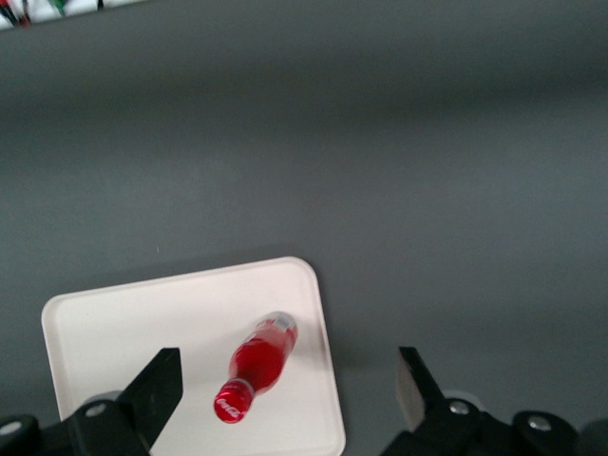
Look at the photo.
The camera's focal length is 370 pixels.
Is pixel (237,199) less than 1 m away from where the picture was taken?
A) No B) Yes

B)

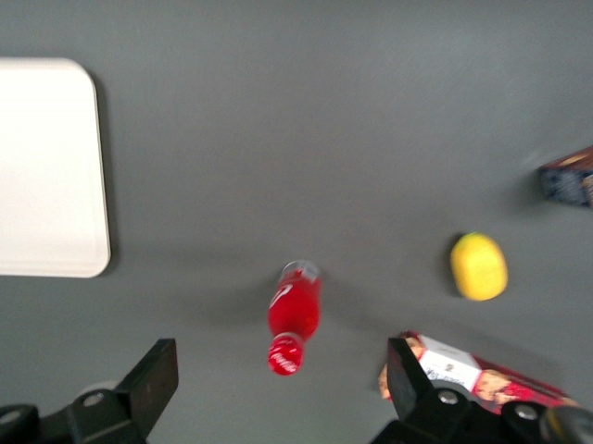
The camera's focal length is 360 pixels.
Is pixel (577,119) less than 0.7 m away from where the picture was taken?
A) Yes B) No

A)

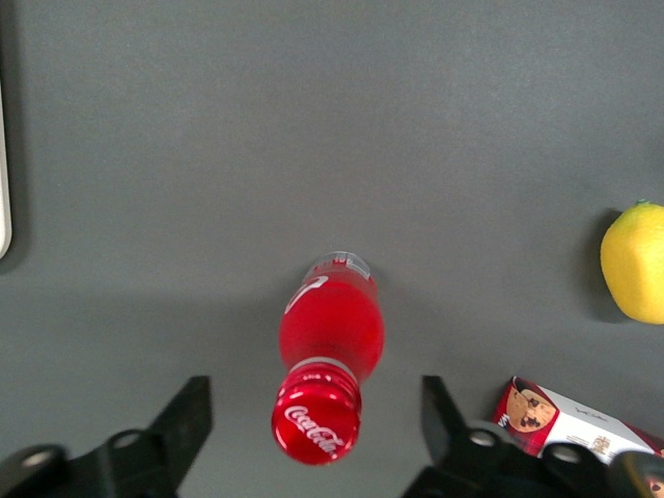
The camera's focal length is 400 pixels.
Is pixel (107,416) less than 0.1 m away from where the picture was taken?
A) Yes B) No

B)

